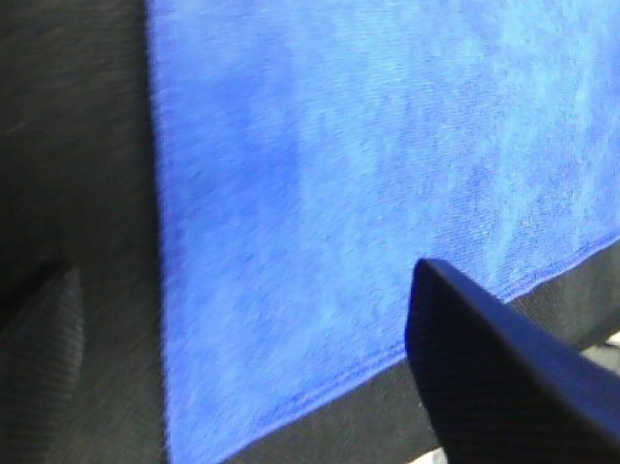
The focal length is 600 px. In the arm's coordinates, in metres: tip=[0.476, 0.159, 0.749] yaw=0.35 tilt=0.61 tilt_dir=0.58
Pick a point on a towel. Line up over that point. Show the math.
Towel: pixel (394, 63)
Where the gripper would land: (176, 255)
Gap right in the image ≈ 0.080 m
Gap up in the image ≈ 0.042 m
Image right, in the arm's axes = (cos(yaw), sin(yaw)) = (cos(0.35), sin(0.35)) = (0.939, 0.343)
Image up, in the arm's axes = (-sin(yaw), cos(yaw)) = (-0.343, 0.939)
Move = gap right * image right + gap up * image up = 0.080 * (0.939, 0.343) + 0.042 * (-0.343, 0.939) = (0.061, 0.067) m
Goal = tip + move = (0.476, 0.159) + (0.061, 0.067) = (0.537, 0.226) m
Distance to move = sqrt(0.061^2 + 0.067^2) = 0.091 m
Lined up before moving (within 0.02 m)? 0.091 >= 0.02, so no
